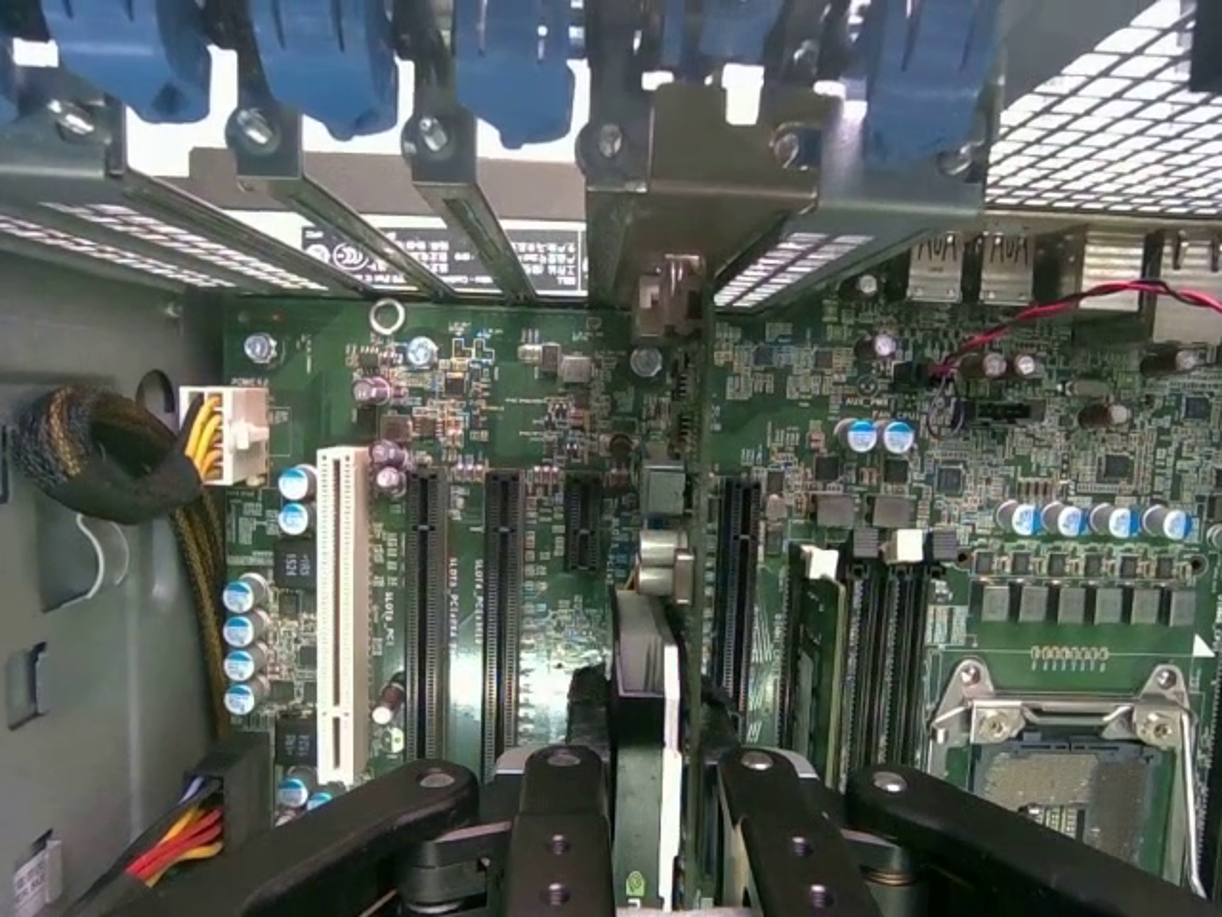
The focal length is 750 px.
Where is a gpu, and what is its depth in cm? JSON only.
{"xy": [646, 669], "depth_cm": 13.3}
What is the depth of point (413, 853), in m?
0.091
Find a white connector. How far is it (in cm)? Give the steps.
Location: (342, 585)
Edge pixels: (317, 616), (369, 616)
Size in pixels = 369 - 317 = 52 px
Physical size ~ 1.3 cm
Depth = focal length * physical size / size in pixels = 750 * 1.3 / 52 = 18.8 cm
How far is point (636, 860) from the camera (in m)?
0.128
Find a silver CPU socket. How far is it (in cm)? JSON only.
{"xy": [1058, 746], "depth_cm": 20.7}
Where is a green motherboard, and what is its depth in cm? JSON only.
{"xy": [533, 400], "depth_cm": 19.7}
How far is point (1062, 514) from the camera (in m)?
0.195
